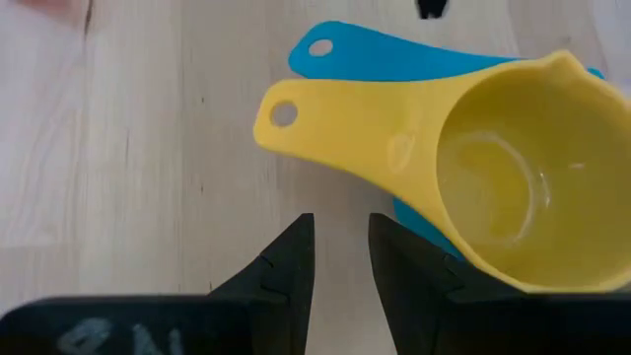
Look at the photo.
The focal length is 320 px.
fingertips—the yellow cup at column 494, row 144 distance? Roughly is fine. 9 centimetres.
